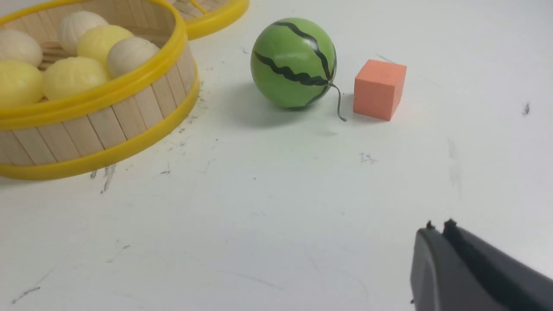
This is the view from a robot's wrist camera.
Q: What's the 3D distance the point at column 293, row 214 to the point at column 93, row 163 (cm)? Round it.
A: About 18 centimeters.
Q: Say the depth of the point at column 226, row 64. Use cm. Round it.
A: Around 44 centimeters.
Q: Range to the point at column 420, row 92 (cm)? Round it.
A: Estimated at 37 centimeters.
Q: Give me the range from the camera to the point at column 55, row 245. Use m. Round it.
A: Its depth is about 0.28 meters.
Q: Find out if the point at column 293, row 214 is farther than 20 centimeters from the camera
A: yes
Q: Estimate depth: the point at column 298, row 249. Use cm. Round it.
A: 26 centimeters.
